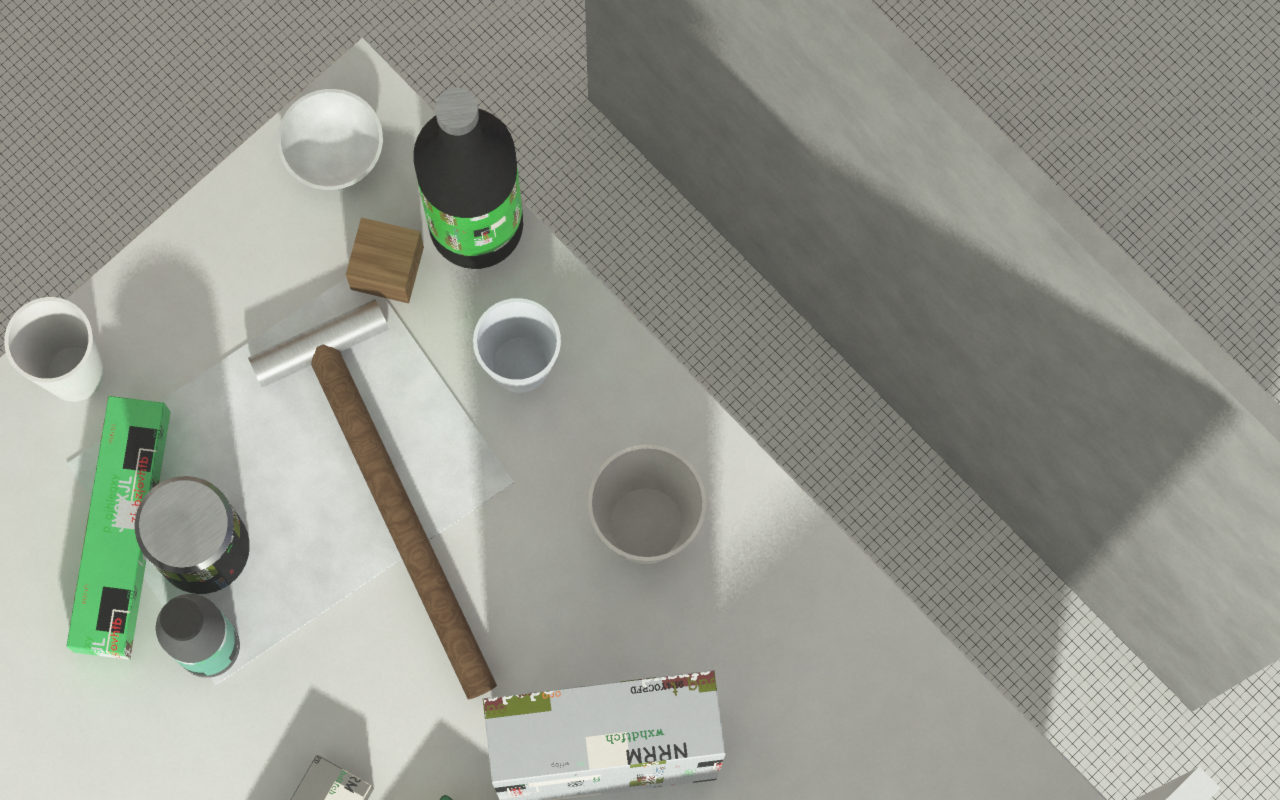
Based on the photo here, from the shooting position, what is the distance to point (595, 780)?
87.24 inches

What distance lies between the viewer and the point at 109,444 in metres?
2.354

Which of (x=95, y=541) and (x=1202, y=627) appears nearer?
(x=95, y=541)

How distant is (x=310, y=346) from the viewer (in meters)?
2.381

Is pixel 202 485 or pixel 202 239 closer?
pixel 202 485

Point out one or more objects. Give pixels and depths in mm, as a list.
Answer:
- bottle [197, 635]: 2226 mm
- box [114, 528]: 2340 mm

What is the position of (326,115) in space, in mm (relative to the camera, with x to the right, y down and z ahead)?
(-252, -229, 2444)

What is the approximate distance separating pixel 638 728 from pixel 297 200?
560 millimetres

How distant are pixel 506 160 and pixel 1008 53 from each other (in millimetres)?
1120

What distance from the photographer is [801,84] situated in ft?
8.339

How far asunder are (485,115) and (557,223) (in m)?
0.946

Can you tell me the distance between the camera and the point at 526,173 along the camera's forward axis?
3.195m

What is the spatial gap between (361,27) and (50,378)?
0.927m

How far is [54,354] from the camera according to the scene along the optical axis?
7.877 ft

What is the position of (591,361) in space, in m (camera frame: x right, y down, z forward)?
(-0.038, -0.031, 2.409)

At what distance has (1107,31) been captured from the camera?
3233 millimetres

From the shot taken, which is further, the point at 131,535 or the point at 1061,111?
the point at 1061,111

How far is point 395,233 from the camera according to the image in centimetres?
237.9
